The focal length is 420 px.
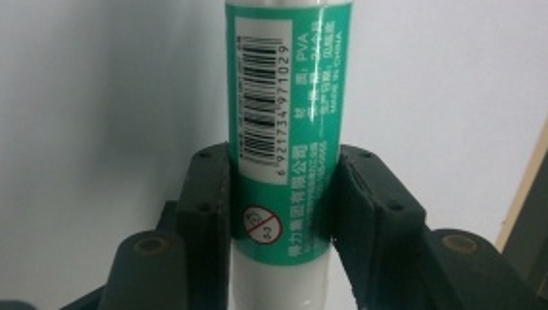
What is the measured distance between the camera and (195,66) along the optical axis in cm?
11.4

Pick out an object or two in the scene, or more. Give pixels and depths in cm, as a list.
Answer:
- glue stick (287,118): 8.2 cm

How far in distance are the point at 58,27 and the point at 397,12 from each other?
123 millimetres

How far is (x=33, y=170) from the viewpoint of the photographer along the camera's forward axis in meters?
0.094

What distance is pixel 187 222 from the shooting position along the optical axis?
0.070 meters

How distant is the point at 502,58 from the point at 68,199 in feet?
0.737

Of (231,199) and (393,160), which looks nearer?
(231,199)

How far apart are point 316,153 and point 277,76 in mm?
18

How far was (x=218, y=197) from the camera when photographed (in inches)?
2.98

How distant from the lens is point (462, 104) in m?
0.216

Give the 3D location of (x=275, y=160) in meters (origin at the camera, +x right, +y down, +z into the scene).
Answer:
(0.000, 0.001, 0.085)

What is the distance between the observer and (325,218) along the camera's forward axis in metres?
0.093

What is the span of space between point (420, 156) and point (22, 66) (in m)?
0.171

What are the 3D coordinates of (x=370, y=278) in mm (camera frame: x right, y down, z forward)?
(17, 22, 78)

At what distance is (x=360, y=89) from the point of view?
162 mm

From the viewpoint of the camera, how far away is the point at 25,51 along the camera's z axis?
0.286 feet

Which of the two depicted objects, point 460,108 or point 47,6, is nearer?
point 47,6

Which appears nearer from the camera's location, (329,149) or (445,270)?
(445,270)
